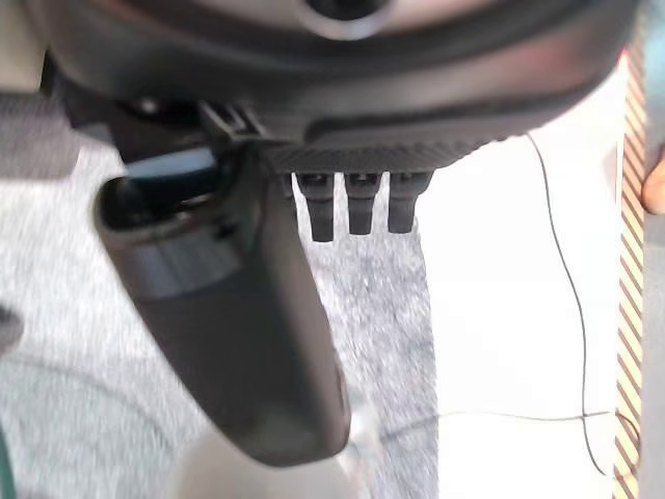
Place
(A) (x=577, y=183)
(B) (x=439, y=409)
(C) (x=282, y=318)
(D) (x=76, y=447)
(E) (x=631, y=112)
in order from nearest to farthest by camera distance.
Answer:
(C) (x=282, y=318) < (D) (x=76, y=447) < (B) (x=439, y=409) < (A) (x=577, y=183) < (E) (x=631, y=112)

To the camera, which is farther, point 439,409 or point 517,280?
point 517,280

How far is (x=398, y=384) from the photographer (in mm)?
568

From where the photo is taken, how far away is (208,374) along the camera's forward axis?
0.221ft

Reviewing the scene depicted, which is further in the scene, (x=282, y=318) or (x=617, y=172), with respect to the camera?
(x=617, y=172)

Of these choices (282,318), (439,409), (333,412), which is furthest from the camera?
(439,409)

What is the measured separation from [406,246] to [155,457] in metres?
0.549

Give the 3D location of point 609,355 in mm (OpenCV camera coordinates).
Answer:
(609, 211, 679)

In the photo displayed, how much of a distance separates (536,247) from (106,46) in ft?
2.690

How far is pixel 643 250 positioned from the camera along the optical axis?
2.519 ft

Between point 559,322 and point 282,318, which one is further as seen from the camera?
point 559,322

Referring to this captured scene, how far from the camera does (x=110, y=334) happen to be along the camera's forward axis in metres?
0.495

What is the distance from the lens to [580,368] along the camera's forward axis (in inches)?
25.78

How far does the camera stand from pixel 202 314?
58mm

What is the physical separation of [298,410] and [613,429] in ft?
2.880

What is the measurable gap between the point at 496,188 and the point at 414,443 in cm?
55.7

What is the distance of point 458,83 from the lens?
4.7cm

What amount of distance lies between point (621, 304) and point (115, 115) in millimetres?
983

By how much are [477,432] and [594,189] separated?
65.3 centimetres

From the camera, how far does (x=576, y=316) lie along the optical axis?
0.682m

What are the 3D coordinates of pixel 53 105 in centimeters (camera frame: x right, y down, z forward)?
(-41.9, -23.1, 47.6)

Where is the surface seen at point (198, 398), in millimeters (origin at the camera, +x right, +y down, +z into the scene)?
(-30, 33, 73)

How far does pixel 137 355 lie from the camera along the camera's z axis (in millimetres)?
495
